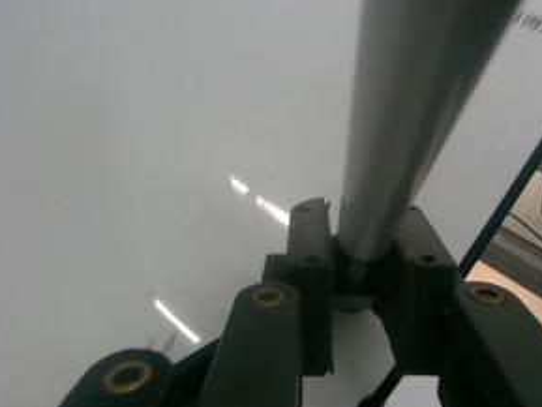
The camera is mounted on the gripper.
- Which one is more in the foreground, the board at 107,126 or the grey pen-like barrel at 417,98?
- the grey pen-like barrel
- What is the Euclidean distance between pixel 94,90 and pixel 458,280? Answer in centimetres. No need to be exact.
- about 16 centimeters
- Length of the straight line joining the board at 107,126 and pixel 272,135? Answer in centimetres. No need to be exact.
- about 7 centimeters
- Which one is less deep in the scene, pixel 458,280 or pixel 40,271?
- pixel 458,280
